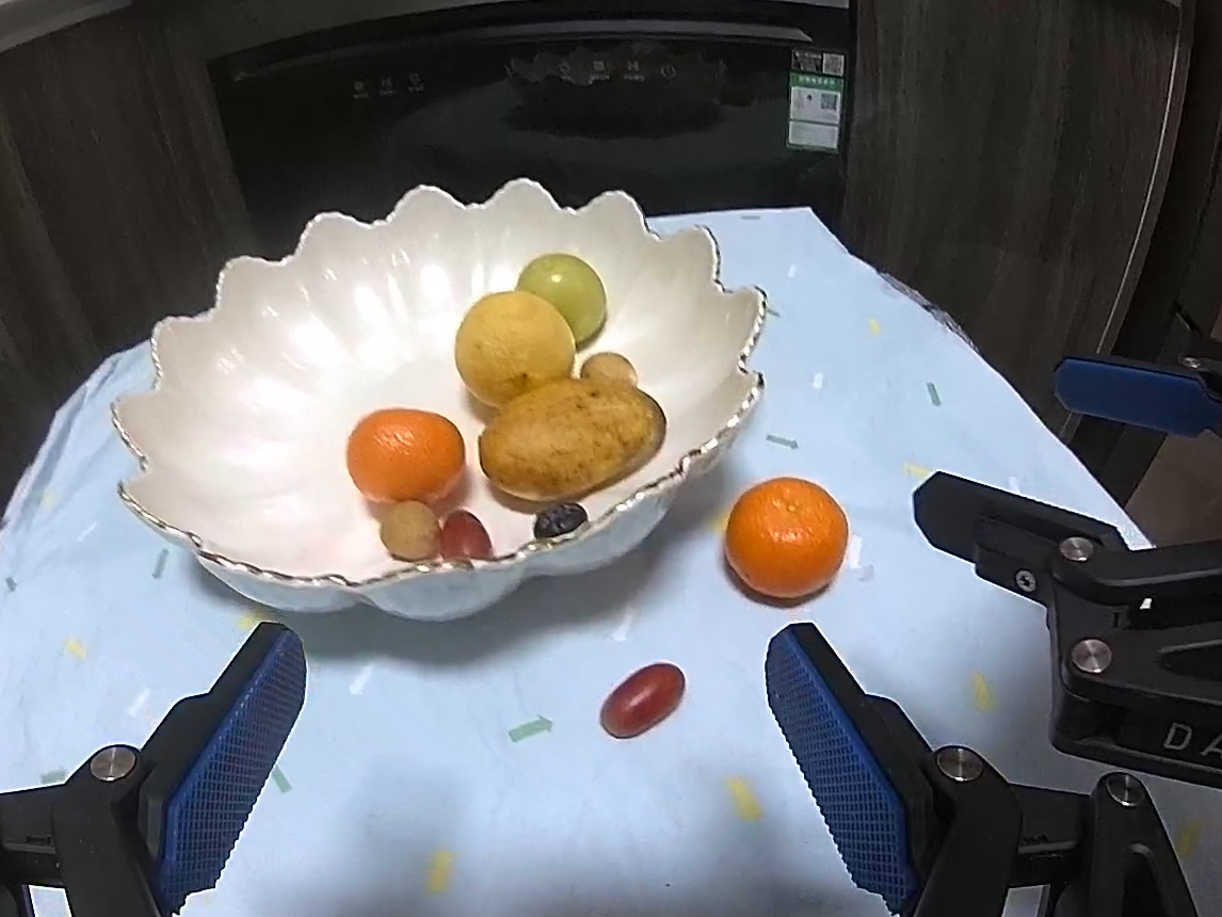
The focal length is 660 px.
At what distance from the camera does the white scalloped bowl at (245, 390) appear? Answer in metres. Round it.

0.31 metres

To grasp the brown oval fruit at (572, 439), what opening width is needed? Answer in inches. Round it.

2 inches

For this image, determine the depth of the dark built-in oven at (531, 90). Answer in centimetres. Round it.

48 centimetres

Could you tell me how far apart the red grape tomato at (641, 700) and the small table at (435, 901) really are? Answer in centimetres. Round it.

9 centimetres

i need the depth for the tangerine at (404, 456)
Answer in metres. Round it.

0.24 metres

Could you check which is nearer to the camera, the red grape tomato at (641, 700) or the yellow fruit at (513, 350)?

The red grape tomato

